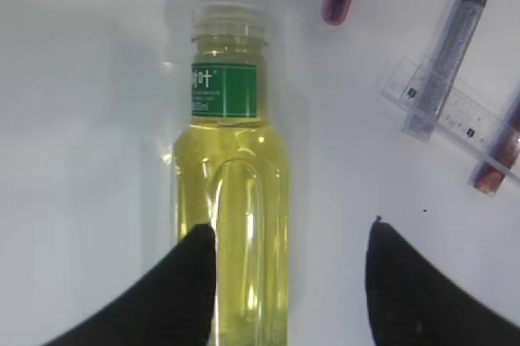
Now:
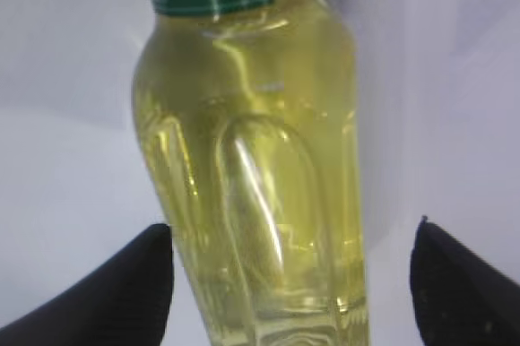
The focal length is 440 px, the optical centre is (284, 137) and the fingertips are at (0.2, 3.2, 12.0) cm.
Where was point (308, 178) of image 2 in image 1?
[260, 209]
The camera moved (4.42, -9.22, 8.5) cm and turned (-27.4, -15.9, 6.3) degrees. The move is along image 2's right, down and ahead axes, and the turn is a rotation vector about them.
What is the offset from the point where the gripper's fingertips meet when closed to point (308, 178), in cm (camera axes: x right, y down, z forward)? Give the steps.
Match in image 1: (260, 209)
Lens distortion: small
With the camera's turn undone = (260, 209) rotated by (27.4, 15.9, -6.3) degrees = (384, -14)
Shift in y = -14 − 178 = -192 px
Pixels from centre = -14 − 137 = -151 px
Depth = (focal length × move down − pixels from centre × move ahead) ÷ shift = (440 × (-9.22) − (-151) × 8.5) ÷ (-192) = (-4056.8 − (-1283.5)) ÷ (-192) = -2773.3 ÷ (-192) = 14.4 cm
Right of the camera = (x − centre x) × depth ÷ focal length = (308 − 284) × 14.4 ÷ 440 = 0.8 cm
Down from the camera = (y − centre y) × depth ÷ focal length = (178 − 137) × 14.4 ÷ 440 = 1.3 cm
From the fingertips = (right, down, depth) − fingertips = (0.8, 1.3, 14.4) − (0.2, 3.2, 12.0) = (0.6, -1.9, 2.4) cm
Between the fingers? no
